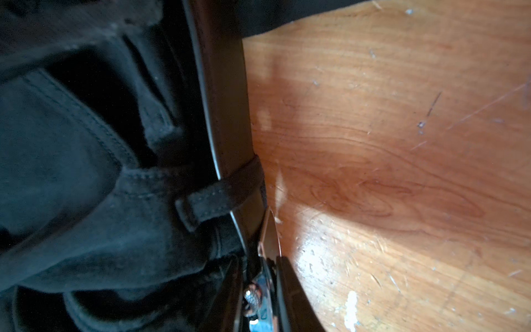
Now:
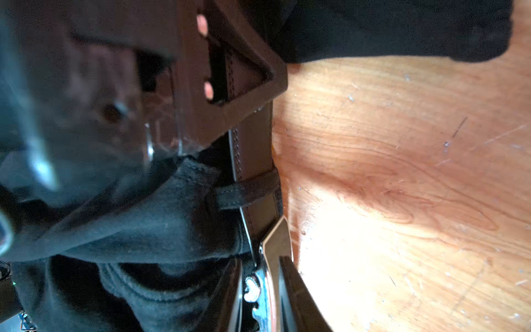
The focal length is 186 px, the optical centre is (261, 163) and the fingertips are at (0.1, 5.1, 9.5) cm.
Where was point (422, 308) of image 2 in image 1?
[410, 307]
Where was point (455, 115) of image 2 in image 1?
[428, 91]
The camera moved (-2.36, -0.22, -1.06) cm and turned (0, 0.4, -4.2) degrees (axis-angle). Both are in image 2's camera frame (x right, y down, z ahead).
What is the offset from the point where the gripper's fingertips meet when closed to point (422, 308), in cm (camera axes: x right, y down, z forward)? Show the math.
Match in image 1: (410, 307)
Lens distortion: small
Without the rotation = (410, 307) rotated by (0, -0.4, 4.2) degrees = (397, 317)
Parallax in x = 397 - 422 = -25 px
Pixels from centre = 397 - 261 = 136 px
Depth = (focal length · move right - pixels from centre · move ahead) / parallax = (186 · (-2.36) - 136 · (-1.06)) / (-25) = (-438.96 - (-144.16)) / (-25) = -294.8 / (-25) = 11.8 cm
Right of the camera ≈ 10.3 cm
Down from the camera ≈ 8.6 cm
Offset = (right, down, depth) - fingertips = (10.3, 8.6, 11.8) - (0.1, 5.1, 9.5) = (10.2, 3.5, 2.3) cm
Between the fingers? no
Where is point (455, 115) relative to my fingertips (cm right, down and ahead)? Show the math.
Match in image 1: (428, 91)
Lens distortion: small
Without the rotation = (428, 91) rotated by (0, -0.4, 4.2) degrees = (430, 104)
Parallax in x = 430 - 455 = -25 px
Pixels from centre = 430 - 261 = 169 px
Depth = (focal length · move right - pixels from centre · move ahead) / parallax = (186 · (-2.36) - 169 · (-1.06)) / (-25) = (-438.96 - (-179.14)) / (-25) = -259.82 / (-25) = 10.4 cm
Right of the camera ≈ 10.9 cm
Down from the camera ≈ -2.5 cm
Offset = (right, down, depth) - fingertips = (10.9, -2.5, 10.4) - (0.1, 5.1, 9.5) = (10.8, -7.6, 0.9) cm
Between the fingers? no
